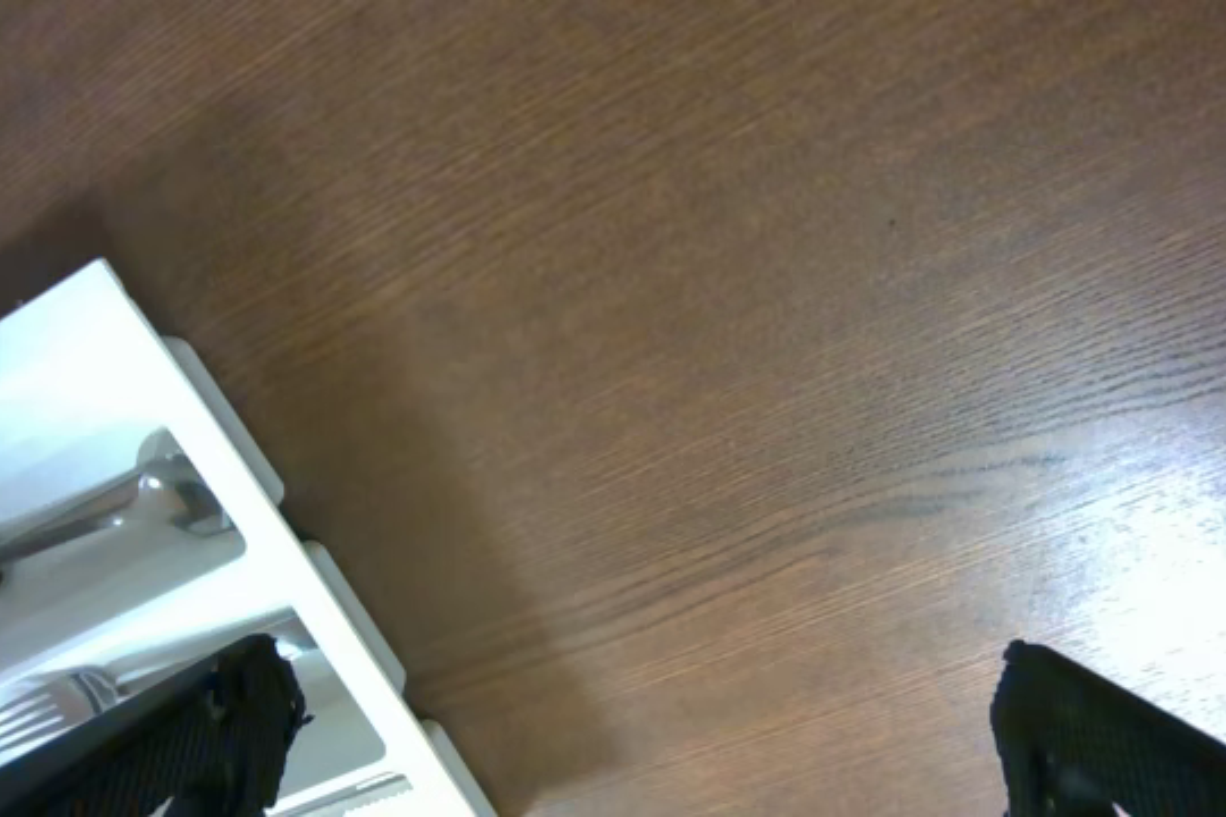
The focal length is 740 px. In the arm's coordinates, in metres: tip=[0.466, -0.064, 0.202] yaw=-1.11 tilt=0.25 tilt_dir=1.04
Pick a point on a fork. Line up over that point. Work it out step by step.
Fork: at (73, 695)
Spot straight below the gripper: (715, 380)
Gap right in the image: about -0.291 m
Gap up in the image: about -0.152 m
Image right, in the arm's axes = (cos(yaw), sin(yaw)) = (cos(-1.11), sin(-1.11)) = (0.445, -0.896)
Image up, in the arm's axes = (-sin(yaw), cos(yaw)) = (0.896, 0.445)
Move = gap right * image right + gap up * image up = -0.291 * (0.445, -0.896) + (-0.152) * (0.896, 0.445) = (-0.266, 0.193) m
New position = tip + move = (0.466, -0.064) + (-0.266, 0.193) = (0.200, 0.129) m
Distance to move = sqrt((-0.266)^2 + 0.193^2) = 0.329 m
Lined up already (within 0.02 m)? 0.329 >= 0.02, so no
